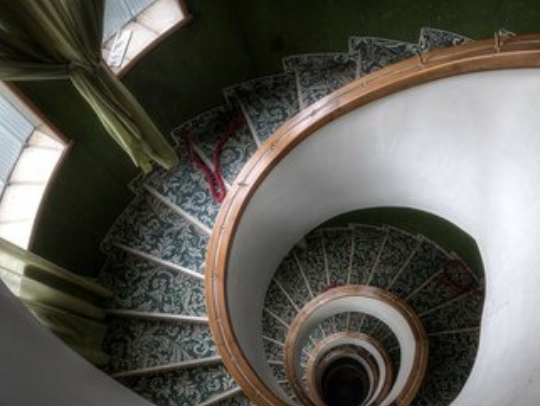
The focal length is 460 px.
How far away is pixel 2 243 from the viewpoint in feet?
8.12

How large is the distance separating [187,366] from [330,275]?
1774 millimetres

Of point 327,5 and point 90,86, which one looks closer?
point 90,86

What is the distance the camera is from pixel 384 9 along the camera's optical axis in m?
2.91

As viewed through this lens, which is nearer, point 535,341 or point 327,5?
point 535,341

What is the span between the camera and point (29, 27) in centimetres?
212

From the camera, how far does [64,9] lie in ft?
7.29

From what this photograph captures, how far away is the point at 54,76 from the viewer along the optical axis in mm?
2360

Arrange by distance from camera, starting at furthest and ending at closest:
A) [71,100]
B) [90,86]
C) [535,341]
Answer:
[71,100], [90,86], [535,341]

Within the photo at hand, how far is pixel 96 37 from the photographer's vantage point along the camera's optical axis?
8.00ft

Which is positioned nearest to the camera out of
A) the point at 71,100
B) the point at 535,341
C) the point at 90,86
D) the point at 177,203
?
the point at 535,341

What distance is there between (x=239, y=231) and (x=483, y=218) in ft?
4.64

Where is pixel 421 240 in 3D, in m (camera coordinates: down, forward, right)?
(0.35, 4.25, 1.46)

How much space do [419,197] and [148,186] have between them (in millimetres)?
1932

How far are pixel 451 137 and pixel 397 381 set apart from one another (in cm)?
321

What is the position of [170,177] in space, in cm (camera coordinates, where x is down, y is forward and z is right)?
(-18, 359, -69)

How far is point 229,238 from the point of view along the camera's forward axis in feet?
8.87

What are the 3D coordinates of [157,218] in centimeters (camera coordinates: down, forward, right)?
(12, 357, -78)

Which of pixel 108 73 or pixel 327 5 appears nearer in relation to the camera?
pixel 108 73

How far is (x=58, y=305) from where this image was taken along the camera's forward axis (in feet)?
9.43

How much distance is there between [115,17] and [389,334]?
4.14 meters

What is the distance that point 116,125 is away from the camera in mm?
2653

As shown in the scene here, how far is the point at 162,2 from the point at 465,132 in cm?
215
